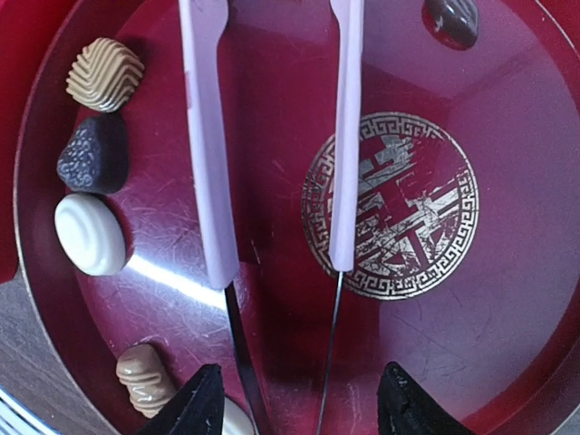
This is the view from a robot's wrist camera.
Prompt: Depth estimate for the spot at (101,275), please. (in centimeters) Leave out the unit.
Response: 10.5

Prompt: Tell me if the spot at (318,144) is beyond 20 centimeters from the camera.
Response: no

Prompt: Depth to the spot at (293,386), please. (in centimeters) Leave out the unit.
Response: 11.5

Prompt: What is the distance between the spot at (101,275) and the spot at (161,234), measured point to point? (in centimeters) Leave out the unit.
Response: 3.1

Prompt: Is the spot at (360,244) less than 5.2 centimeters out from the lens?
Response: no

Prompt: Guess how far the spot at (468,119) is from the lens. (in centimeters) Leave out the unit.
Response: 10.5

